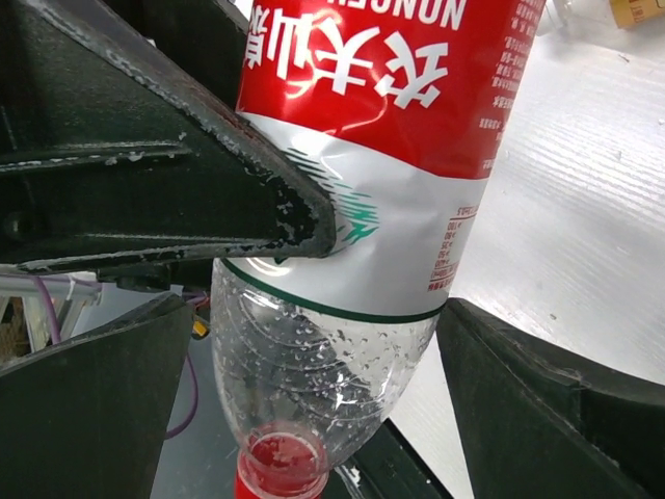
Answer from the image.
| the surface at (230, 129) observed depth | 91mm |
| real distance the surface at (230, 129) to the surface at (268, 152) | 9mm |
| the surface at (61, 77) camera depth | 93mm |
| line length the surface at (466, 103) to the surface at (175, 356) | 106mm |
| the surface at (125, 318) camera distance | 115mm |
